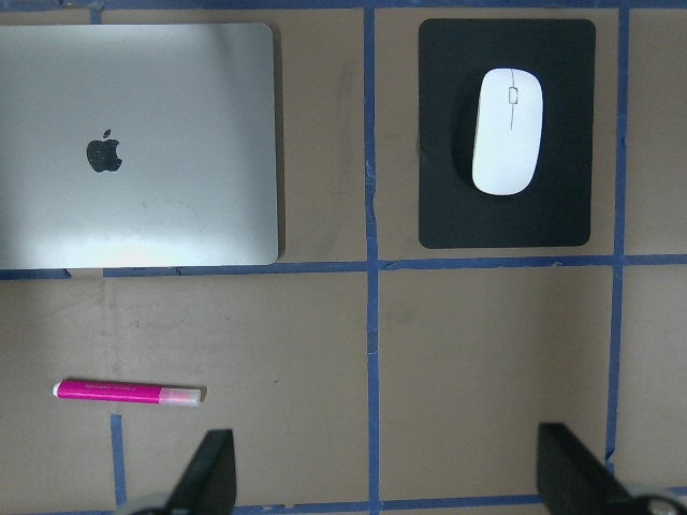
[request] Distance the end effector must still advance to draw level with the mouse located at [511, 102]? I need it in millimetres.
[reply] 300 millimeters.
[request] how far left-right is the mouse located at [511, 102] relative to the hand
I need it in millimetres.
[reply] 133 millimeters right.
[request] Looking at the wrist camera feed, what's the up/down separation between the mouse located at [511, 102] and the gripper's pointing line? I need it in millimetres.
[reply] 162 millimeters up.
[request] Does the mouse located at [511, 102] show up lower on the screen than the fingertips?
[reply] No.
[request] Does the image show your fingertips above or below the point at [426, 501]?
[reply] Above.
